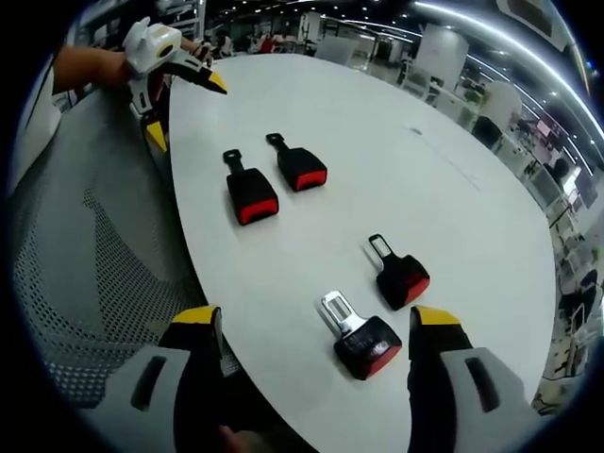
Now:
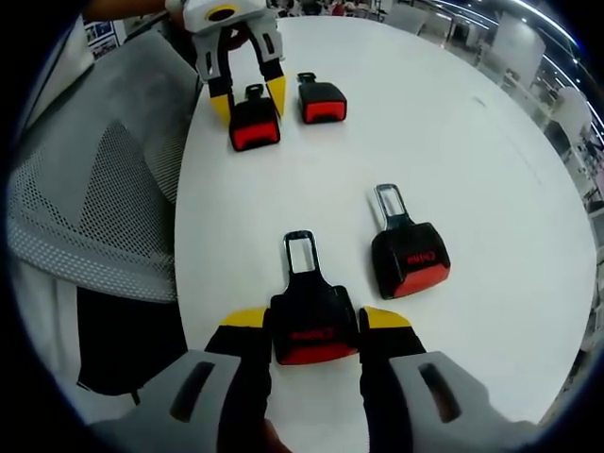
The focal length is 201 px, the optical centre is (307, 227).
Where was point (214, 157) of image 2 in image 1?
[221, 233]
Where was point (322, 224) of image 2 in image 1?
[340, 277]
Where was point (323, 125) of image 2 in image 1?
[309, 191]
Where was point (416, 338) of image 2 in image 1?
on the gripper
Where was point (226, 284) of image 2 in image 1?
[286, 344]
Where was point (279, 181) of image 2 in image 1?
[294, 250]
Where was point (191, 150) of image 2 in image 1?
[190, 227]
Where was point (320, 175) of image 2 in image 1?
[323, 238]
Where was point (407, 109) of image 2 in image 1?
[364, 158]
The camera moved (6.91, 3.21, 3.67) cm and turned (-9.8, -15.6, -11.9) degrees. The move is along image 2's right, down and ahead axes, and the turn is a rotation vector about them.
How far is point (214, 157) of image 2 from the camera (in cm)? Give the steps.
In image 1: (221, 233)
Lens distortion: too large to triangulate
Estimated depth ≈ 19.6 cm
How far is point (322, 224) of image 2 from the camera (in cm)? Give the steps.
In image 1: (340, 277)
Lens distortion: small
Corrected for the turn = (340, 277) rotated by (9.8, 15.6, 11.9) degrees = (390, 256)
Parallax in x = 390 - 322 = 68 px
Pixels from centre = 390 - 307 = 83 px
Depth = (focal length * move right - pixels from centre * move ahead) / parallax = (201 * 6.91 - 83 * 3.67) / 68 = (1388.91 - 304.61) / 68 = 1084.3 / 68 = 15.9 cm
